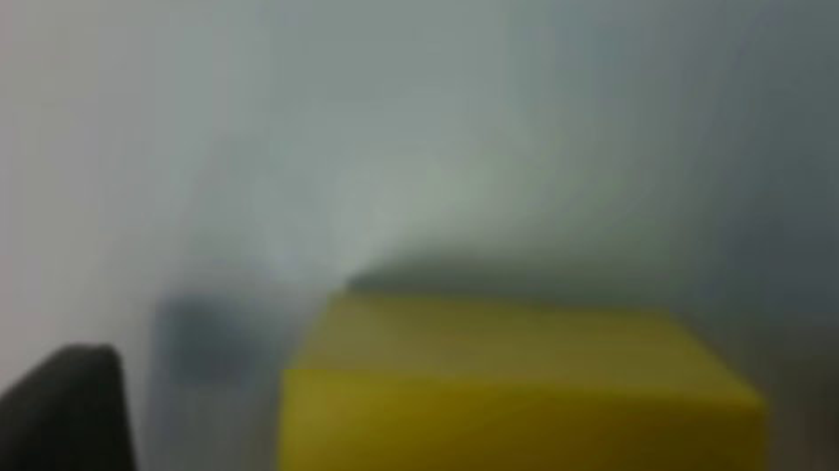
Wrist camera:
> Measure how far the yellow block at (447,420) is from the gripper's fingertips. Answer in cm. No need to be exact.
3 centimetres in a straight line.
